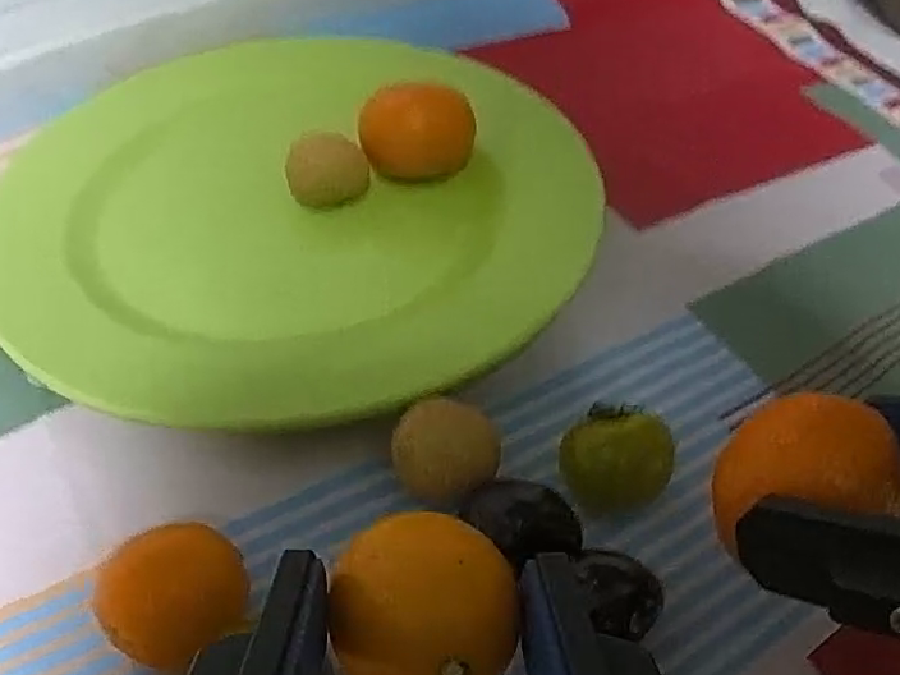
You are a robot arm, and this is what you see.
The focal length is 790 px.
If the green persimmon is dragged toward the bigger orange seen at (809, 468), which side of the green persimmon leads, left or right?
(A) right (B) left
(A) right
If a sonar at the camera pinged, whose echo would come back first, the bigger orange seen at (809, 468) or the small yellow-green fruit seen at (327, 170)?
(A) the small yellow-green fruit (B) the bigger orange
(B) the bigger orange
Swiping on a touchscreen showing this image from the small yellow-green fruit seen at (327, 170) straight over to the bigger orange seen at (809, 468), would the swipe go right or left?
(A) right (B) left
(A) right
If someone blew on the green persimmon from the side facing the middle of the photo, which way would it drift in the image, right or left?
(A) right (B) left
(A) right
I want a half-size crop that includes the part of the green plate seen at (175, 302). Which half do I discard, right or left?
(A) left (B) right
(B) right
